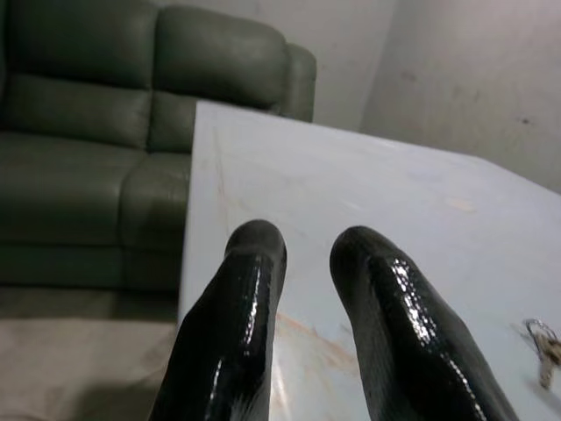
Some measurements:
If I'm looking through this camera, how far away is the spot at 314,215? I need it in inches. About 15.1 in.
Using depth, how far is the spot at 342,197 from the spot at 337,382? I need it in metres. Best guess: 0.282 m.
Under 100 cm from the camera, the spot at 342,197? yes
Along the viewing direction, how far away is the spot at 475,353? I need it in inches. That's 2.4 in.
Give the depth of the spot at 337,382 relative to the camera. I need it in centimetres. 19.8 cm, roughly.
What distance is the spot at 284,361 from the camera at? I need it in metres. 0.203 m from the camera.
